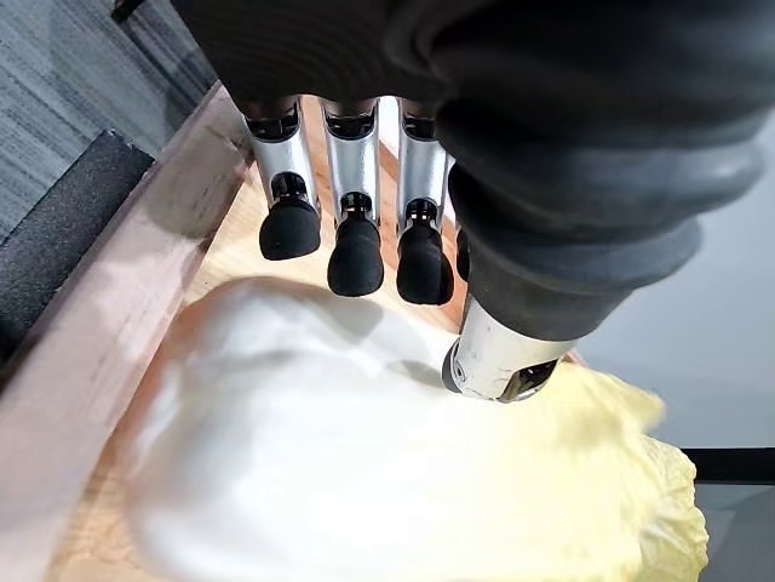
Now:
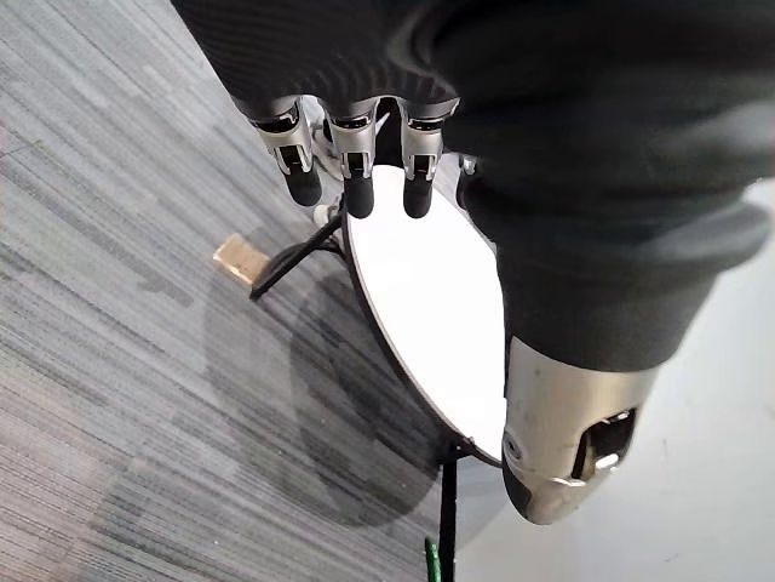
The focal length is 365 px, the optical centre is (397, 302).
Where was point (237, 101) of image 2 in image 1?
on the gripper
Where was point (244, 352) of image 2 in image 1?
[101, 74]
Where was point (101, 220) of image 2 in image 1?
out of view
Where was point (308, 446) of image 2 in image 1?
hidden
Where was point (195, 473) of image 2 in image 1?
[38, 173]
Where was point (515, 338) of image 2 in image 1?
on the gripper
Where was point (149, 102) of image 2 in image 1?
out of view
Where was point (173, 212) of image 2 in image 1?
out of view
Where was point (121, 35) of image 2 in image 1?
out of view
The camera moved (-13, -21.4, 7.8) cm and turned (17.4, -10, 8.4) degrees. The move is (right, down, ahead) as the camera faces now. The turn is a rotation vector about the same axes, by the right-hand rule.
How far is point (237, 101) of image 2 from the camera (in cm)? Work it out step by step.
Same point in image 1: it moves with the camera, so can't triangulate
Estimated depth: about 9.8 cm
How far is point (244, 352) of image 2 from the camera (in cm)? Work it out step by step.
Same point in image 1: (101, 74)
Lens distortion: small
Without the rotation = (101, 74) rotated by (-17.4, 10, -8.4) degrees = (202, 253)
Disparity in y = 253 - 352 = -99 px
Pixels from centre = 253 - 302 = -49 px
Depth = (focal length * move down - pixels from centre * move ahead) / disparity = (365 * (-21.4) - (-49) * 7.8) / (-99) = (-7811 - (-382.2)) / (-99) = -7428.8 / (-99) = 75.0 cm
